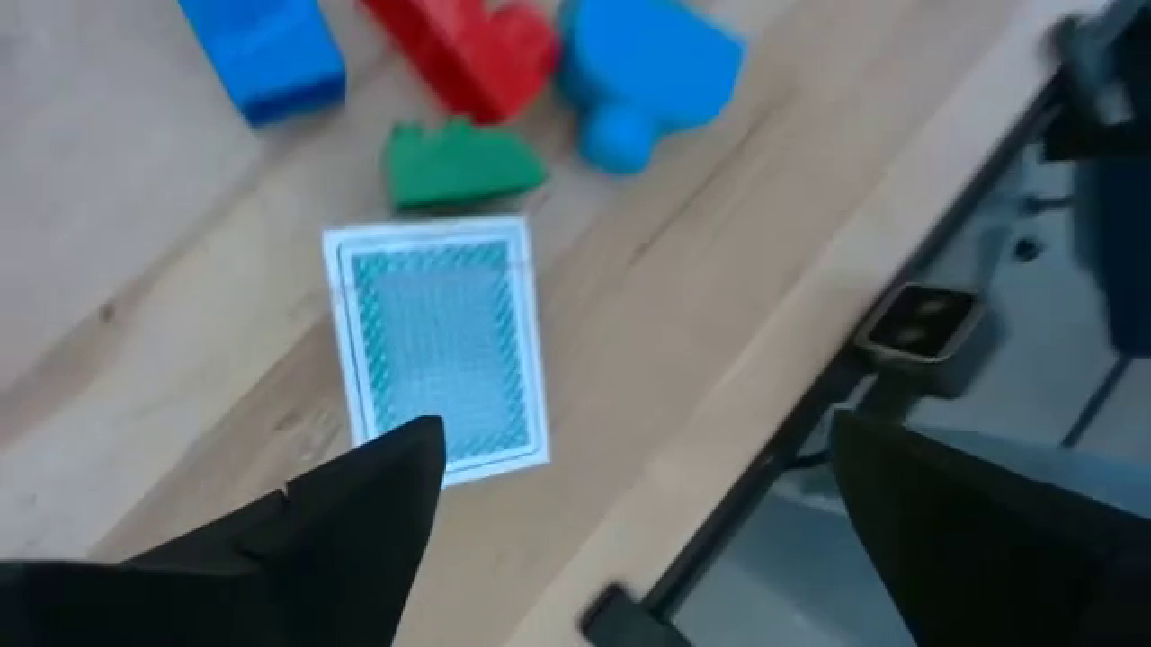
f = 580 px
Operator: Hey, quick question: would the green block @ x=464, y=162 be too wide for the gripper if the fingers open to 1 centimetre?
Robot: Yes
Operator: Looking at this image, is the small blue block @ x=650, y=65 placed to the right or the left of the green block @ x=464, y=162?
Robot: Right
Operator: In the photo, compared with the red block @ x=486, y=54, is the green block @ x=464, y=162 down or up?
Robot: Down
